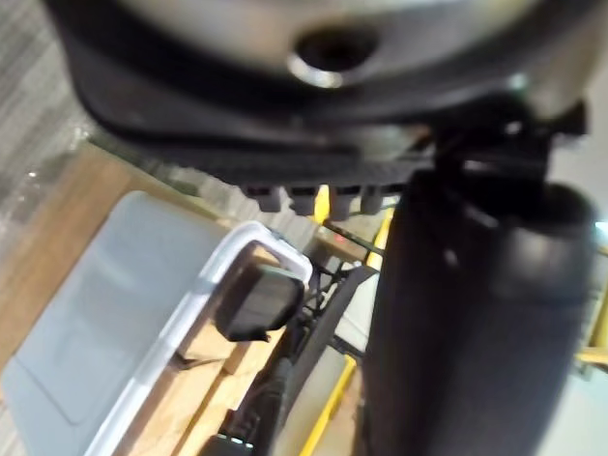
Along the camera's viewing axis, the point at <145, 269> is 19.3 inches out.
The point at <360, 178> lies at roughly 2.7 inches from the camera.
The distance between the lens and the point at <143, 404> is 18.8 inches.
